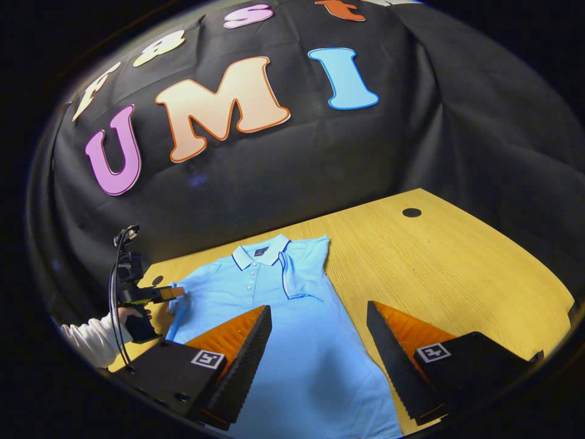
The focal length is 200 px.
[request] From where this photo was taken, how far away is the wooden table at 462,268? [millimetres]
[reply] ~251 millimetres
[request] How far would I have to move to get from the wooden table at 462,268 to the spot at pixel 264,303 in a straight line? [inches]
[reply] ~15.3 inches
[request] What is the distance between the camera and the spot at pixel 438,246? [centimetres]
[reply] ~32.7 centimetres
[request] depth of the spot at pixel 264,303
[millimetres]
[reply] ~339 millimetres
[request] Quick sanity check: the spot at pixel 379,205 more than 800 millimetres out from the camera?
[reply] no
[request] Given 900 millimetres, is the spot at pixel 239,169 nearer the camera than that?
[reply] yes
